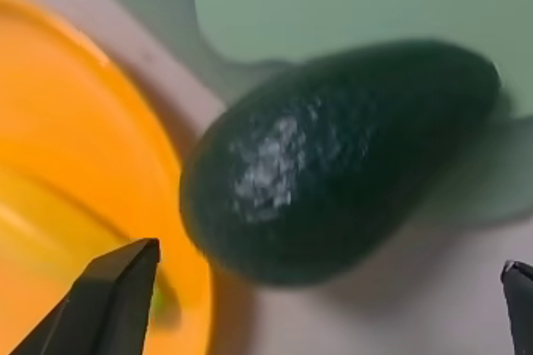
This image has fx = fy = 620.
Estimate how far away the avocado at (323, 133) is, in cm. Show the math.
Physical size ≈ 4.9 cm
Endpoints: (270, 80), (407, 217)
Size in pixels = √((407 − 270)² + (217 − 80)²) = 194 px
Distance from the camera = focal length × physical size ÷ size in pixels = 620 × 4.9 ÷ 194 = 15.7 cm
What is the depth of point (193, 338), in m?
0.235
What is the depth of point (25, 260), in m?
0.231
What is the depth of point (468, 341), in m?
0.207
